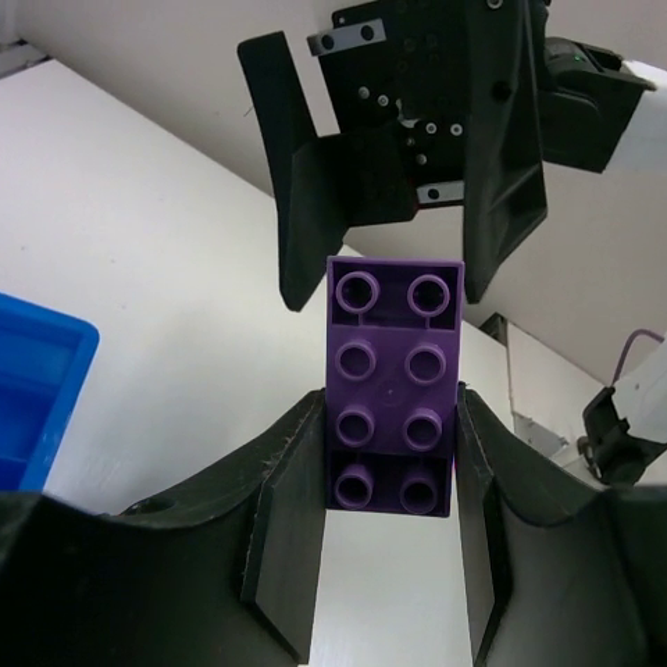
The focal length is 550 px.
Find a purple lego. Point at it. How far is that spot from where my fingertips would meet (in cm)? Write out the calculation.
Where the fingertips would meet: pixel (390, 401), depth ≈ 14.9 cm
Purple lego: pixel (396, 309), depth ≈ 12.7 cm
Ahead = object depth - fingertip depth = 12.7 - 14.9 = -2.2 cm
Right of the fingertips ≈ 0.2 cm
Down from the fingertips ≈ -2.4 cm
Straight-line distance = sqrt(ahead^2 + right^2 + down^2) = sqrt((-2.2)^2 + 0.2^2 + (-2.4)^2) = 3.3 cm
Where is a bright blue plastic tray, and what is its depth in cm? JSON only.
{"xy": [28, 353], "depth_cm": 35.1}
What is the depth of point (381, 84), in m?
0.254
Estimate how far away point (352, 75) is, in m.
0.254
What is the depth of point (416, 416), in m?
0.122
